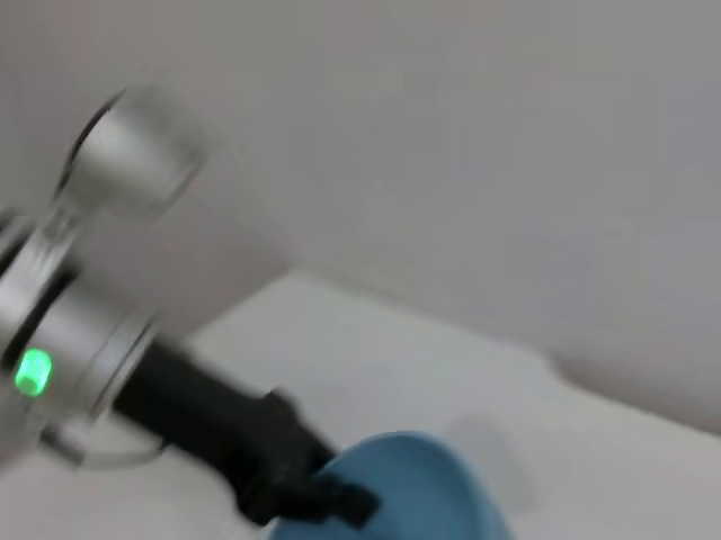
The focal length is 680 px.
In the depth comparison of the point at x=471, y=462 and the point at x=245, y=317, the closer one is the point at x=471, y=462.
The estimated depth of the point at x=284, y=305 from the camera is 833 mm.
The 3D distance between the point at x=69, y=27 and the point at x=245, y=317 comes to 425 mm.
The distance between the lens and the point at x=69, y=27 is 860 mm.
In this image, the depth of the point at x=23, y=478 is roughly 708 mm.
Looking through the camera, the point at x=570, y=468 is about 481 mm away.
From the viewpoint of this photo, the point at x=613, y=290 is 493 mm away.
